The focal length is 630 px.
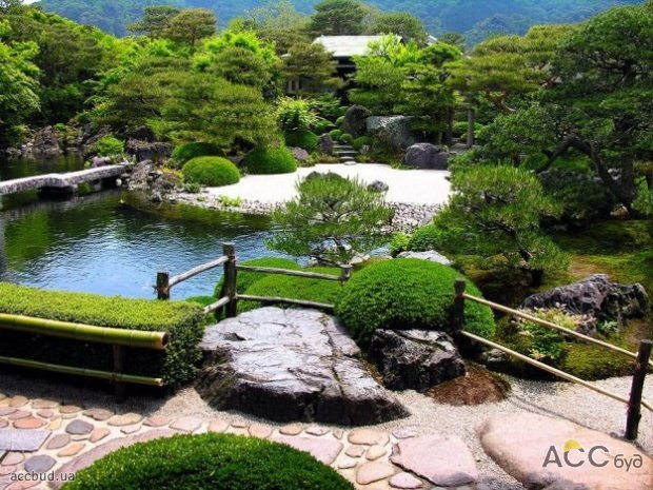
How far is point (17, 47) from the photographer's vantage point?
115 feet

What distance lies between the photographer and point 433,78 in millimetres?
29031

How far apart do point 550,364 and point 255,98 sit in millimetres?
20725

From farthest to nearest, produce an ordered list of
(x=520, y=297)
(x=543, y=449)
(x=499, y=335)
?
(x=520, y=297), (x=499, y=335), (x=543, y=449)

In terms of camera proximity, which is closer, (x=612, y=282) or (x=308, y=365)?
(x=308, y=365)

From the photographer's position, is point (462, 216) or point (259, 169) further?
point (259, 169)

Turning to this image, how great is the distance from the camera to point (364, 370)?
6.67 m

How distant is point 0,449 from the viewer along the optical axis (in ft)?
17.9

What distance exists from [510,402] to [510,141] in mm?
6093

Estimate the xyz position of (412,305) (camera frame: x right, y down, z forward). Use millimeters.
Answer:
(1003, 701, 7363)

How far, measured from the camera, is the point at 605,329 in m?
8.27

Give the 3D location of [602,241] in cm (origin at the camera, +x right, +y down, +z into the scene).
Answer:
(521, -6, 1188)

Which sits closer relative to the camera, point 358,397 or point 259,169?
point 358,397

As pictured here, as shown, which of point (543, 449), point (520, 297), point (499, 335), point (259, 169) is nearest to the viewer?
point (543, 449)

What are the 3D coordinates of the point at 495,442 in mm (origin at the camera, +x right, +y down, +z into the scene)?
(1500, 1748, 5594)

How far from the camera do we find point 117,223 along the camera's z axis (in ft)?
60.8

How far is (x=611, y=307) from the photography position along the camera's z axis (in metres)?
8.59

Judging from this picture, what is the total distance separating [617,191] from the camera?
12.2 metres

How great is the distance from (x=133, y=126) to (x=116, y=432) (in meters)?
28.5

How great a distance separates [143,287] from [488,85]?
15.5m

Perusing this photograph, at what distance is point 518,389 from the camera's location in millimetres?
6938

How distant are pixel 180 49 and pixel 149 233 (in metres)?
25.9

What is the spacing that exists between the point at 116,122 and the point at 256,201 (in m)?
15.2
